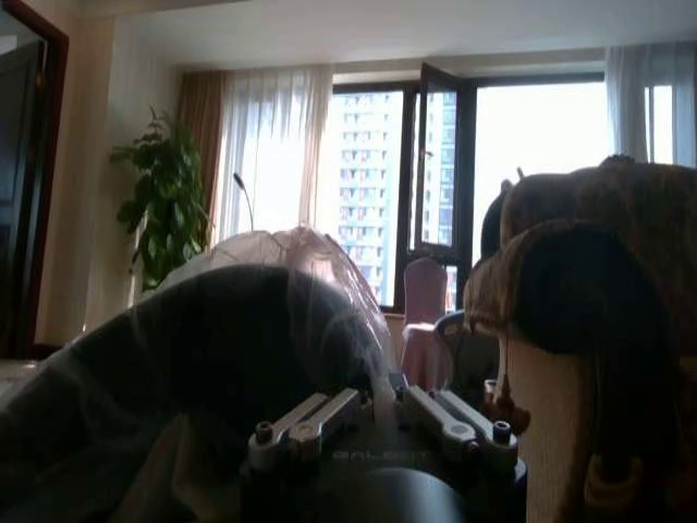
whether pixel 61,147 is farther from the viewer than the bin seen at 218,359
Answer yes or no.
yes
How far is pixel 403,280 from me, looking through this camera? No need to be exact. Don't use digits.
three hundred forty-eight centimetres
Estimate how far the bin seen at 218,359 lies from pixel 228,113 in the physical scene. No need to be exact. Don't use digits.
four hundred two centimetres
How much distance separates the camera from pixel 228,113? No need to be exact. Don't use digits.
three hundred eighty-two centimetres
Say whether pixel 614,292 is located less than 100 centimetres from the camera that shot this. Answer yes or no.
yes
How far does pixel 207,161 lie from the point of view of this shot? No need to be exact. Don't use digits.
three hundred seventy-four centimetres
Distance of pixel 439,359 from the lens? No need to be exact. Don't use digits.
two hundred sixty-seven centimetres
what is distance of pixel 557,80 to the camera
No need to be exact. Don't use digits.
three hundred forty-one centimetres
